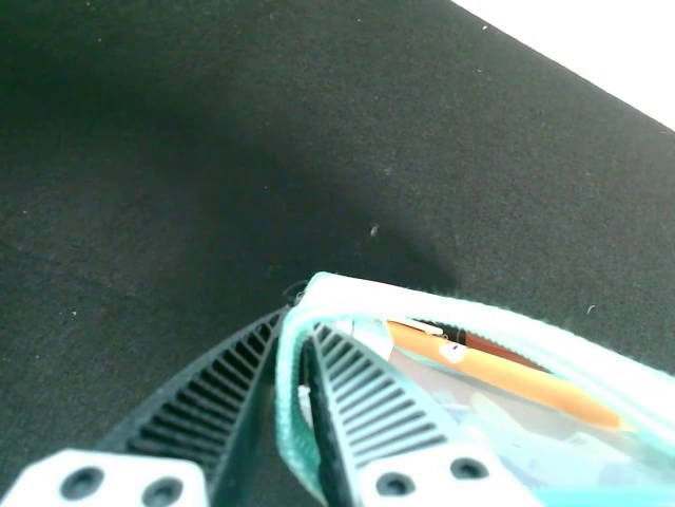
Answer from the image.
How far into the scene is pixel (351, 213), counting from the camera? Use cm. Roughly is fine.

Estimated at 26 cm.

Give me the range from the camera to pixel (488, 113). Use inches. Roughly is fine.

11 in or so.

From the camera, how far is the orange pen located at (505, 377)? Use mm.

Roughly 178 mm from the viewpoint.

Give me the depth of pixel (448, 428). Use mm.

89 mm from the camera.

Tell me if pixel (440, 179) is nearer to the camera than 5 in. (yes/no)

No

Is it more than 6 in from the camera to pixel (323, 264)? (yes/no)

Yes

